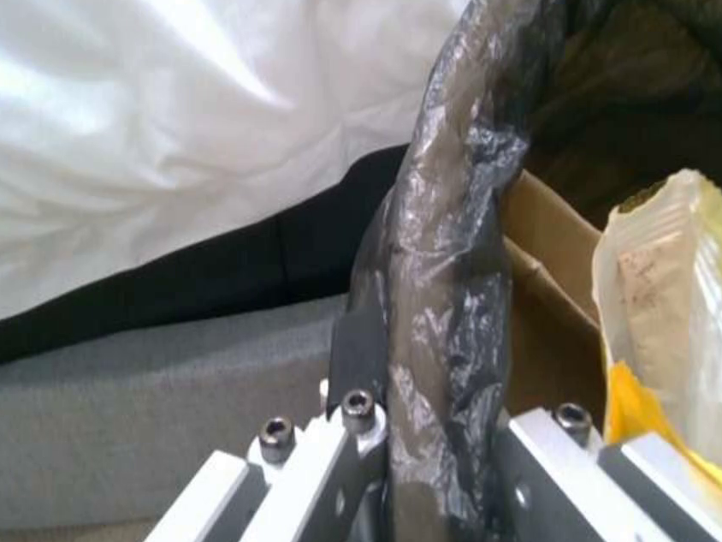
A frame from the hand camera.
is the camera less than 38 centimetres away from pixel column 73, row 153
yep

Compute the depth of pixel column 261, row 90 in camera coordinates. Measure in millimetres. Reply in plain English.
Pixel column 261, row 90 appears at a camera distance of 218 millimetres.

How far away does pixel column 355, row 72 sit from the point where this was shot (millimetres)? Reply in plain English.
The range from the camera to pixel column 355, row 72 is 233 millimetres.

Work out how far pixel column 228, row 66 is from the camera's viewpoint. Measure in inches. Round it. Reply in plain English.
In camera coordinates, pixel column 228, row 66 has a depth of 8 inches.

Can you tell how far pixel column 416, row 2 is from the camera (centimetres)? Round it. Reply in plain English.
Along the camera's viewing axis, pixel column 416, row 2 is 22 centimetres out.

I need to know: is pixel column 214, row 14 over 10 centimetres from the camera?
yep

